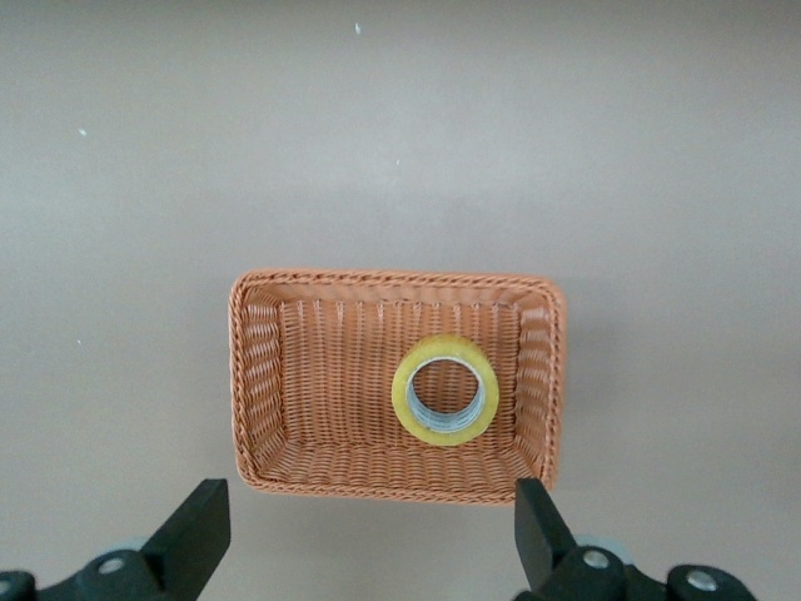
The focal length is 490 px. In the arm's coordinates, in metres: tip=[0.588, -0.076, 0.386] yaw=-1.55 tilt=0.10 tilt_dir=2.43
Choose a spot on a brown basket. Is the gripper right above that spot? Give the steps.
Brown basket: at (321, 338)
Spot straight below the gripper: (418, 305)
Gap right in the picture ≈ -0.112 m
Gap up in the picture ≈ -0.038 m
Picture right, in the arm's axes = (cos(yaw), sin(yaw)) = (cos(-1.55), sin(-1.55)) = (0.021, -1.000)
Picture up, in the arm's axes = (-sin(yaw), cos(yaw)) = (1.000, 0.021)
Move = gap right · picture right + gap up · picture up = -0.112 · (0.021, -1.000) + (-0.038) · (1.000, 0.021) = (-0.040, 0.111) m
Target = tip + move = (0.588, -0.076) + (-0.040, 0.111) = (0.548, 0.035) m
Length of the move = √((-0.040)² + 0.111²) = 0.118 m
Lined up (within 0.02 m)? 0.118 ≥ 0.02, so no
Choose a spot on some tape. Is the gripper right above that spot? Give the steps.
Tape: at (438, 428)
Spot straight below the gripper: (418, 305)
Gap right in the picture ≈ 0.021 m
Gap up in the picture ≈ -0.125 m
Picture right, in the arm's axes = (cos(yaw), sin(yaw)) = (cos(-1.55), sin(-1.55)) = (0.021, -1.000)
Picture up, in the arm's axes = (-sin(yaw), cos(yaw)) = (1.000, 0.021)
Move = gap right · picture right + gap up · picture up = 0.021 · (0.021, -1.000) + (-0.125) · (1.000, 0.021) = (-0.125, -0.024) m
Target = tip + move = (0.588, -0.076) + (-0.125, -0.024) = (0.463, -0.100) m
Length of the move = √((-0.125)² + (-0.024)²) = 0.127 m
Lined up (within 0.02 m)? 0.127 ≥ 0.02, so no
